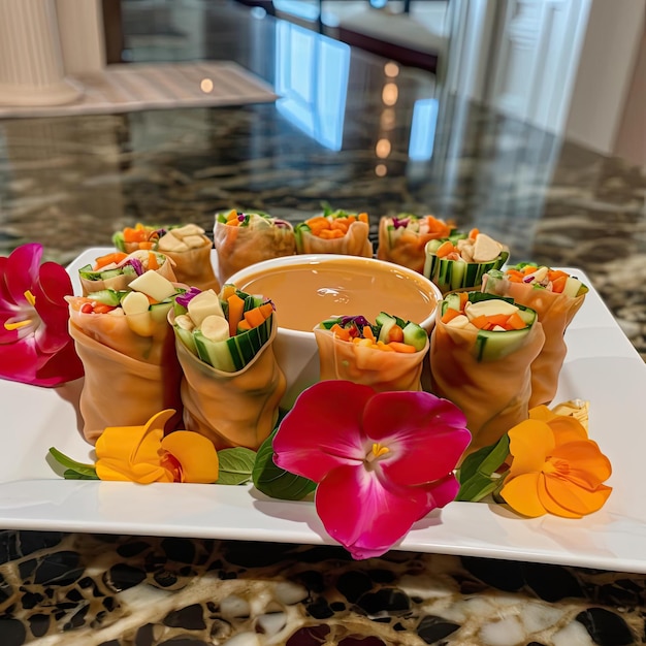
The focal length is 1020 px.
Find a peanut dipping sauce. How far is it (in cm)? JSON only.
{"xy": [340, 292], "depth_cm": 48.3}
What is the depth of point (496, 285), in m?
0.440
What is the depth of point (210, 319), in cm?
39.9
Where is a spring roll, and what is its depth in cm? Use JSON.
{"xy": [125, 354], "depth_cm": 41.7}
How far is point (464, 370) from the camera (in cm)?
41.2
